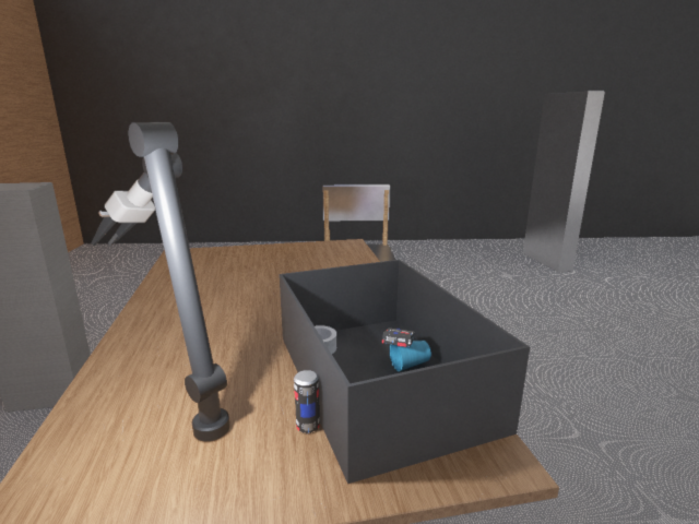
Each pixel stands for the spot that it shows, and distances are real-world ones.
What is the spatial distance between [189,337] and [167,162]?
1.153 feet

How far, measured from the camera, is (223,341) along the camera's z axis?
1360 millimetres

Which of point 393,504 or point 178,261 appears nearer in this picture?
point 393,504

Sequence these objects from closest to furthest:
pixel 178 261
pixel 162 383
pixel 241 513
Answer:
pixel 241 513 < pixel 178 261 < pixel 162 383

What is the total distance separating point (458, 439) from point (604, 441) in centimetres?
126.8

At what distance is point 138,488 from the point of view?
0.828m

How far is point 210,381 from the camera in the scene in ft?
3.001

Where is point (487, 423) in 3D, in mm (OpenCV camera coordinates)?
(293, 342, 923)

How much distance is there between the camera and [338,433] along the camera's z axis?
86.4cm

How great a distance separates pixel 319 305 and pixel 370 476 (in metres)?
0.605

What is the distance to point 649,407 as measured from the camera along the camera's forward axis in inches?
78.73

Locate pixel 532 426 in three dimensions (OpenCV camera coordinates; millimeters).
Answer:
(791, 711, 1881)

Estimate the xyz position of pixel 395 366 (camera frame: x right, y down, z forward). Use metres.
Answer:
(0.129, 0.291, 1.212)

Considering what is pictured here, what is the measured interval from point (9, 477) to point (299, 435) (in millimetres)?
569

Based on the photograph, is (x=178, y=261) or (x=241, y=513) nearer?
(x=241, y=513)

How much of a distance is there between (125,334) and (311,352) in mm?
750

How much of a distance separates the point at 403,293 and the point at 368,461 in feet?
2.154

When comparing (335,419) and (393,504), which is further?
(335,419)

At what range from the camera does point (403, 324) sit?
144.1 cm

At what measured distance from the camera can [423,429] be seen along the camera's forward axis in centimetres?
86.3

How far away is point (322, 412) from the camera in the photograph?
0.967m

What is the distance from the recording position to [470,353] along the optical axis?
3.582ft

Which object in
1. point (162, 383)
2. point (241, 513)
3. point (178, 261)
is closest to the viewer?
point (241, 513)
